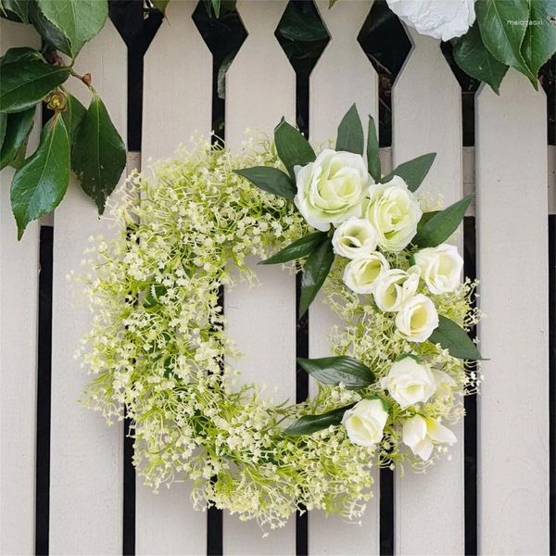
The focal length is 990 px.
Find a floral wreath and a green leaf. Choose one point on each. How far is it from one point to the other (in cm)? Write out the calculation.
Floral wreath: pixel (362, 286), depth ≈ 98.9 cm
Green leaf: pixel (42, 176), depth ≈ 101.3 cm
Offset across the image ≈ 34.5 cm
Depth offset = 101.3 - 98.9 = 2.4 cm
Total distance = √(offset across the image² + depth offset²) = √(34.5² + 2.4²) = 34.6 cm
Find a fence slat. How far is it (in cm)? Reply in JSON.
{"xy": [72, 318], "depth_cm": 108.4}
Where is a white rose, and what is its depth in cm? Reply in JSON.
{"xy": [332, 188], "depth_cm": 97.5}
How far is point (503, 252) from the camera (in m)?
1.103
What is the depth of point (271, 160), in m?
1.045
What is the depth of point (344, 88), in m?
1.095
